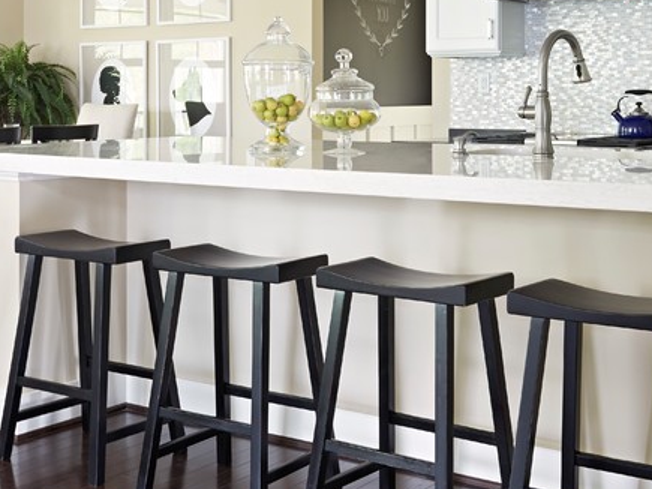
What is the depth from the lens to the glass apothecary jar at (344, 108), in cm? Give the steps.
Edge pixels: (341, 48), (352, 155)
Real span parallel to the image plane ≈ 32.1 cm
Span in the image = √((352 - 341)² + (155 - 48)²) = 108 px
Focal length ≈ 1100 px
Distance from the camera = focal length × real span / span in the image = 1100 × 32.1 / 108 = 326.9 cm
